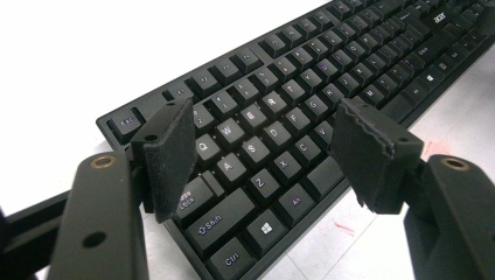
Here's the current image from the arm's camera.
Is the horizontal gap from the keyboard @ (381,53) to the right edge bigger than half the image width?
A) yes B) no
B
For the slowest grab of the keyboard @ (381,53), should the gripper parked at the left or right edge of the picture be used?
A) left B) right
A
